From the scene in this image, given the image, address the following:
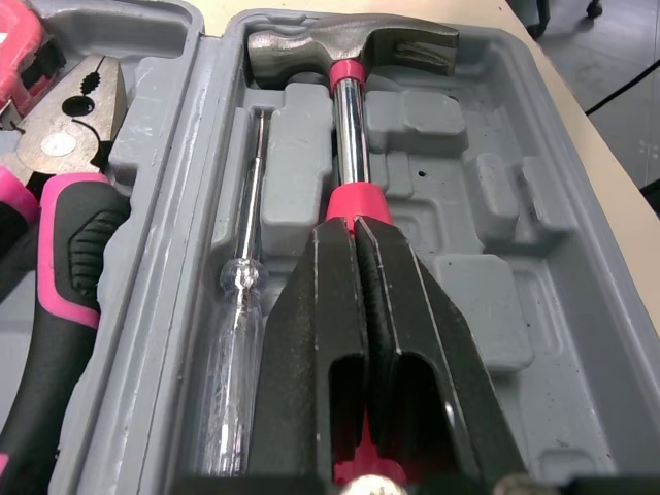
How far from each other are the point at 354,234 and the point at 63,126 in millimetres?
91

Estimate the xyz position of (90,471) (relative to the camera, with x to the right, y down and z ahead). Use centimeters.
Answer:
(-4.4, 4.1, 7.2)

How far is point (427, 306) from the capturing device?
0.214 feet

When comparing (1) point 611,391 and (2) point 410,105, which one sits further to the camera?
(2) point 410,105

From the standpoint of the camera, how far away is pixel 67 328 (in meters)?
0.088

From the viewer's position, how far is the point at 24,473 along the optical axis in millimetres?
74

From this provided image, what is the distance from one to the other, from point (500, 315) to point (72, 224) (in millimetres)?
108

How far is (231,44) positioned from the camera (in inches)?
5.49

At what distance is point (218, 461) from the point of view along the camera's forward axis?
83mm

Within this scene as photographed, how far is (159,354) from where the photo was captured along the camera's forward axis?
8.3cm

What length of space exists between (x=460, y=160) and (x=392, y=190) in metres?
0.030

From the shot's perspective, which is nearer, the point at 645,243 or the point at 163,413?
the point at 163,413

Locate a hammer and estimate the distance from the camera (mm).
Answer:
(352, 58), 144 mm

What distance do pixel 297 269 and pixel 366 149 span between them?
5.7 cm

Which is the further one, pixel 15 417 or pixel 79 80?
pixel 79 80

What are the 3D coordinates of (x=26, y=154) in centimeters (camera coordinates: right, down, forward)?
(-8.5, -2.6, 11.1)

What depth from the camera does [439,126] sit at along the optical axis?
0.434 ft

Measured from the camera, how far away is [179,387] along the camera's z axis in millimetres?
82
